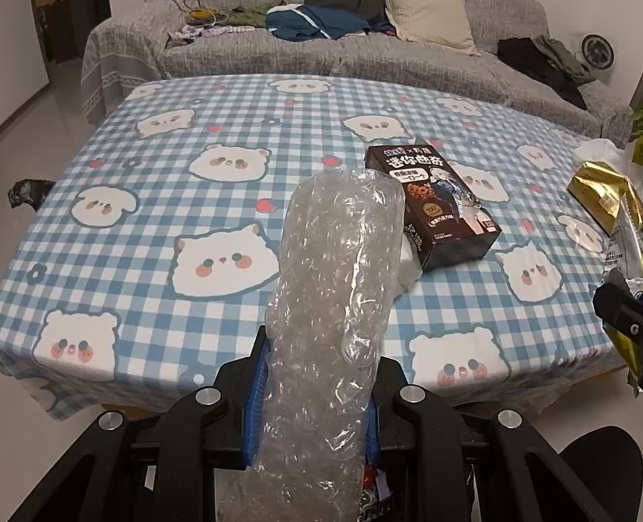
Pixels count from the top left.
Prompt: How far is the spot at x=86, y=88 away from the spot at x=245, y=355 (metres)? Answer in JSON.
Response: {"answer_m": 1.208}

Prompt: Say how far the spot at x=565, y=293 is from the spot at x=529, y=36. (in metres) Answer in JSON.
Response: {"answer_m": 1.805}

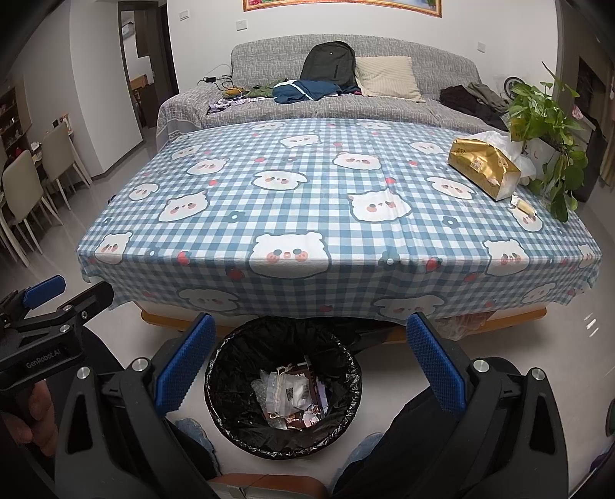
Prompt: How far is the spot at x=474, y=207 away from the spot at x=344, y=88 (metres)? Answer in JSON.
Response: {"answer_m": 1.287}

Prompt: Say how far the spot at x=431, y=205 is from the spot at x=361, y=286. (in metres) Answer in JSON.
Response: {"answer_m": 0.184}

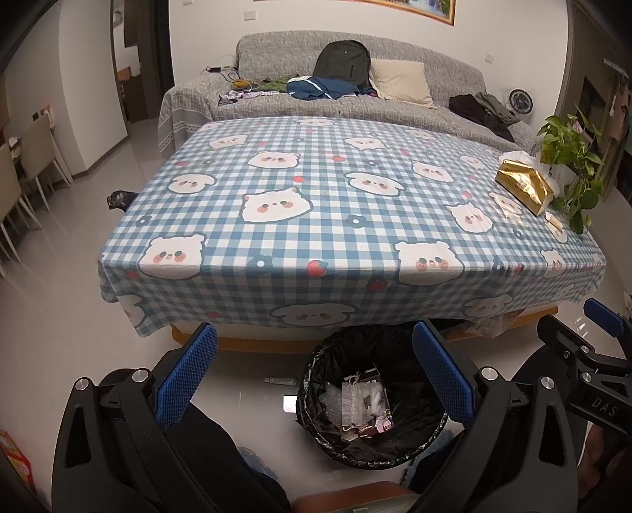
Prompt: How far is the spot at x=149, y=378 away from the spot at x=122, y=171 (metres)? Answer in JSON.
Response: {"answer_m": 2.478}

Prompt: Say how far the spot at x=284, y=363 is from the spot at x=482, y=288. (in metres) Answer in JSON.
Response: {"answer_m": 0.536}

